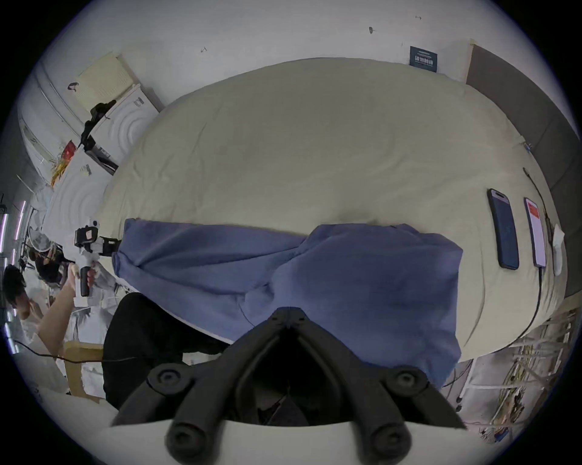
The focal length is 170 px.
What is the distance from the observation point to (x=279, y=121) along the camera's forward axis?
340mm

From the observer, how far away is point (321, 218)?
0.23 metres

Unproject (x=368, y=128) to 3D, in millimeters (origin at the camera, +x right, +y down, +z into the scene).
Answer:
(151, -204, 276)

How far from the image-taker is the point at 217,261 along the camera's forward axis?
23.9 centimetres

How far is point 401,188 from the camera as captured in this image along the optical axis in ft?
0.72

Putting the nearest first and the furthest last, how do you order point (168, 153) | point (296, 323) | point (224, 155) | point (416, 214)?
point (296, 323), point (416, 214), point (224, 155), point (168, 153)

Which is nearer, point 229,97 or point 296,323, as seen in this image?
point 296,323

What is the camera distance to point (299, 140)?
299 millimetres

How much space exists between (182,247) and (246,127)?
1.011 ft

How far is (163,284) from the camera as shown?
9.48 inches

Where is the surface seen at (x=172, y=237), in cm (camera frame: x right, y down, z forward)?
(-21.1, 0.8, 25.9)

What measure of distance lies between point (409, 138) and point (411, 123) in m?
0.06

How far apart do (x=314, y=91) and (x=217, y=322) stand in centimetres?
57.7

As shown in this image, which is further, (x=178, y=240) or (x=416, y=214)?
(x=178, y=240)

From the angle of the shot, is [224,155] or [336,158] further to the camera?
[224,155]

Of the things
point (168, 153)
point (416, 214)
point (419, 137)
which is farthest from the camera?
point (168, 153)

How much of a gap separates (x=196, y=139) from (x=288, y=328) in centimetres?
52.7

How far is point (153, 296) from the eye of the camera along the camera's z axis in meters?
0.24

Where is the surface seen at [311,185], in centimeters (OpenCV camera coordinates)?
(3.1, -7.2, 25.4)

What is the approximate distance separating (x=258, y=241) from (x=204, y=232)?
9.7 cm

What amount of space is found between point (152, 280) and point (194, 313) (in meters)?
0.12

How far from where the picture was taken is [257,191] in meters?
0.27

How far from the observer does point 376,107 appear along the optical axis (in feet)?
0.98
